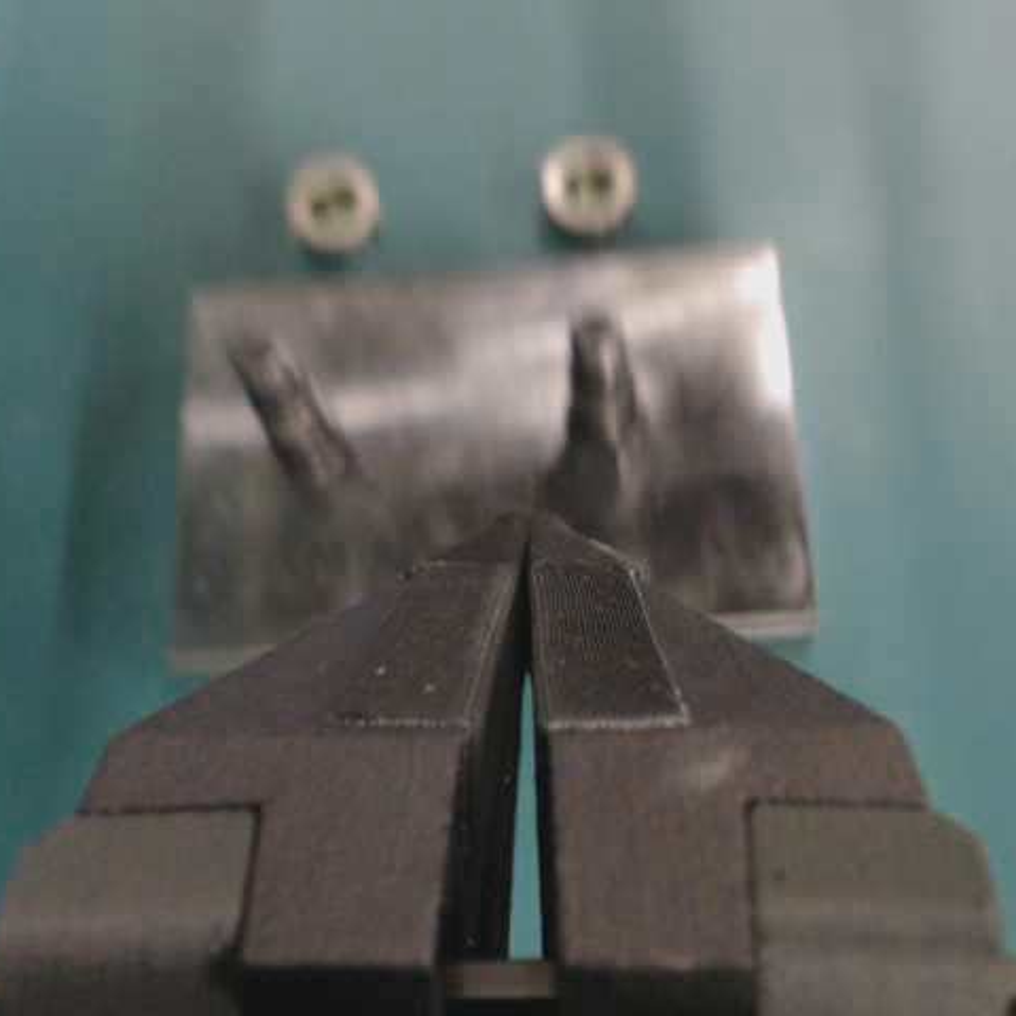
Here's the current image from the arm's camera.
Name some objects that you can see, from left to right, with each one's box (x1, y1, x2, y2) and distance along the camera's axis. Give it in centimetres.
1. shiny metal plate: [171, 246, 815, 671]; 31.0 cm
2. round metal nut: [286, 155, 381, 256]; 37.4 cm
3. round metal nut: [540, 138, 637, 239]; 36.9 cm

